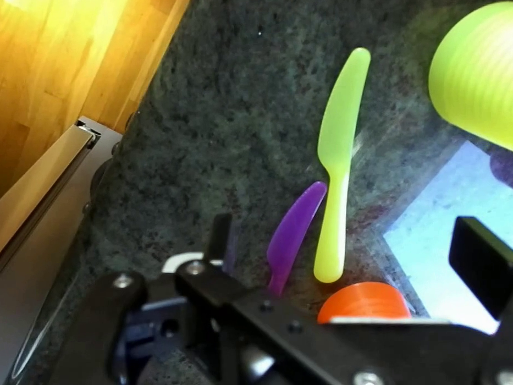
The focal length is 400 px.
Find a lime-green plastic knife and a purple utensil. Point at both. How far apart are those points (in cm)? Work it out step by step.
Lime-green plastic knife: at (336, 135), depth ~ 25.9 cm
Purple utensil: at (282, 249), depth ~ 29.8 cm
Offset across the image ~ 8.6 cm
Depth offset = 29.8 - 25.9 = 3.9 cm
Straight-line distance = sqrt(offset across the image**2 + depth offset**2) = sqrt(8.6**2 + 3.9**2) = 9.4 cm
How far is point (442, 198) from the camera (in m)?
0.292
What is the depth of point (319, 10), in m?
0.223
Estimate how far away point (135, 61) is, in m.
1.101
